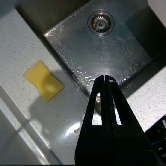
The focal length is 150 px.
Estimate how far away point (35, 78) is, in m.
0.382
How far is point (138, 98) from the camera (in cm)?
40.3
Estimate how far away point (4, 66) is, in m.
0.397
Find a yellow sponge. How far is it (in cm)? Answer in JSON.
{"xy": [43, 81], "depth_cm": 38.1}
